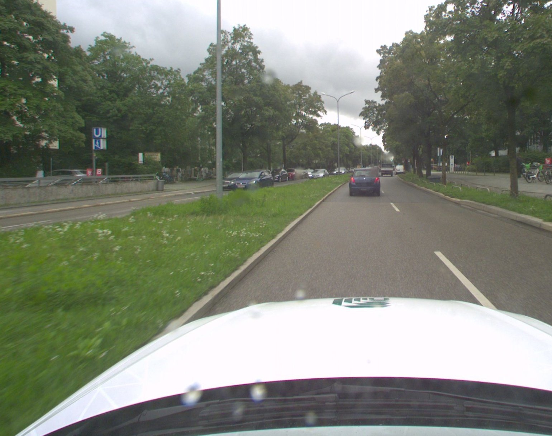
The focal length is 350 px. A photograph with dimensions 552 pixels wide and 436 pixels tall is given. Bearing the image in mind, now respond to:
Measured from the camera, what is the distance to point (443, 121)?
24175 millimetres

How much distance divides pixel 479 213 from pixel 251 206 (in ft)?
25.0

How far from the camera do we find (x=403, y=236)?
24.5 ft

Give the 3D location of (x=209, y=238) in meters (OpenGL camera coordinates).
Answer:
(-1.13, -0.35, -7.06)

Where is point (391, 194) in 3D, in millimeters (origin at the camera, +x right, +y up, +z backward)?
(6649, 1234, -19177)

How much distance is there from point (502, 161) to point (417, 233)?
1568 inches

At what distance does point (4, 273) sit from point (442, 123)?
1050 inches

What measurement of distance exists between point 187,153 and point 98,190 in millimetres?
40262

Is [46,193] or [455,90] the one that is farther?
[46,193]

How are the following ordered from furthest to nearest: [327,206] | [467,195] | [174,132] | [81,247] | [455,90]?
[174,132]
[467,195]
[327,206]
[455,90]
[81,247]

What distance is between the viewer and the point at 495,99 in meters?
9.96

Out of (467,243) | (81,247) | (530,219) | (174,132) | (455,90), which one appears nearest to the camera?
(467,243)

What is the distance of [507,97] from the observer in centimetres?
1013

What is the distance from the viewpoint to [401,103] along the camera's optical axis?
2351 centimetres

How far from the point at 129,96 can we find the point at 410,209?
37611mm

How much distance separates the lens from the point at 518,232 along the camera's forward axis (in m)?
7.10

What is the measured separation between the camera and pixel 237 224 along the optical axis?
850 centimetres

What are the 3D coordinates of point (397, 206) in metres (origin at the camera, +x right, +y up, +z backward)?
(5.00, 0.41, -13.70)

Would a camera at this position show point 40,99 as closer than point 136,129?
Yes

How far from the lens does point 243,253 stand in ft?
19.7

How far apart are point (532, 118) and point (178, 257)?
36.9 metres

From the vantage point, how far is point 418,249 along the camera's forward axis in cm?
623

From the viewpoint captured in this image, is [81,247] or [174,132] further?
[174,132]
